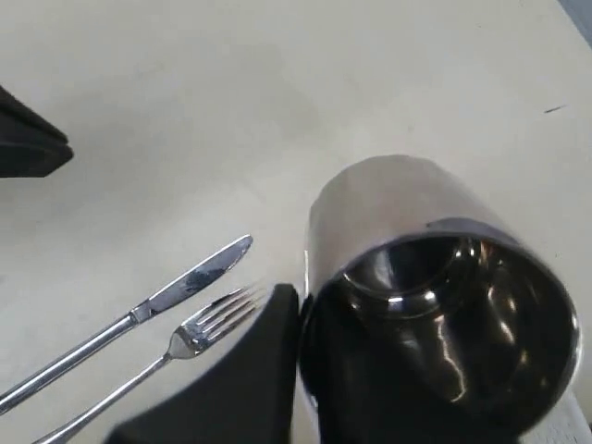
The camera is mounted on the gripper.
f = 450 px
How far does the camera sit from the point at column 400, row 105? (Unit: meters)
It's roughly 0.391 meters from the lens.

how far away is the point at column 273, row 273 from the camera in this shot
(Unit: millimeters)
It's about 350 millimeters away.

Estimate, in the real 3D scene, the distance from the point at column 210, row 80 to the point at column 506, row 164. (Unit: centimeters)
approx 26.0 centimeters

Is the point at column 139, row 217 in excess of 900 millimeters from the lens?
No

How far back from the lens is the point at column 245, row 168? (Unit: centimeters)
About 36.2 centimeters.

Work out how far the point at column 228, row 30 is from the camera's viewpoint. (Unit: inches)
Roughly 15.0 inches from the viewpoint.

